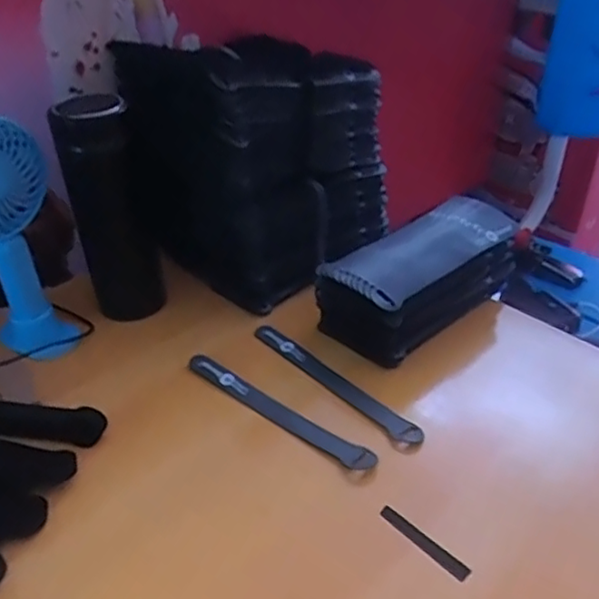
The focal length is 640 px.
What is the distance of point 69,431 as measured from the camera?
514 mm

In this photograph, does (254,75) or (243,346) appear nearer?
(243,346)

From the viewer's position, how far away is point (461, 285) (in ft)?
2.038

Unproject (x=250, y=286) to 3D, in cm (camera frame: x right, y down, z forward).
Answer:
(-5.1, -1.3, 65.7)

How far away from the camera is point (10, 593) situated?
42.5 cm

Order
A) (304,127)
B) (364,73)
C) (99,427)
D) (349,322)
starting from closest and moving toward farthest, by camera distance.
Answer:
(99,427), (349,322), (304,127), (364,73)

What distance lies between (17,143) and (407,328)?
39.6 cm

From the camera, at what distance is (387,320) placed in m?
0.548

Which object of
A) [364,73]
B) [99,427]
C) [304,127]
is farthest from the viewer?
[364,73]

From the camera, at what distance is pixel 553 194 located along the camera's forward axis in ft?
4.476

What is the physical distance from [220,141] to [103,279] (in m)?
0.196

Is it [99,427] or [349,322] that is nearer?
[99,427]

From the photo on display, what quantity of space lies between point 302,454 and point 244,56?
0.495m

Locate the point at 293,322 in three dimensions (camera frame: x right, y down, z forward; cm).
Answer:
(-0.6, 2.3, 64.9)

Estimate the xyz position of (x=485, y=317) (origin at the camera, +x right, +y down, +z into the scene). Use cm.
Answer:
(19.5, 1.9, 67.5)

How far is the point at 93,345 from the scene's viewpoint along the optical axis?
0.644 metres

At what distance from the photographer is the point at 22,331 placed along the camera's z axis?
63.9 cm

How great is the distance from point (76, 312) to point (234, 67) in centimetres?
34.2

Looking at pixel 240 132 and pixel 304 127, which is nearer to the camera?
pixel 240 132

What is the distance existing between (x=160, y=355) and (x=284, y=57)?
0.380 metres

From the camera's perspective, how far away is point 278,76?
715 mm

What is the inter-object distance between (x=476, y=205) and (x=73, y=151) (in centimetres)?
40.8

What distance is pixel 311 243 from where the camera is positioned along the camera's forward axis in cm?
65.1
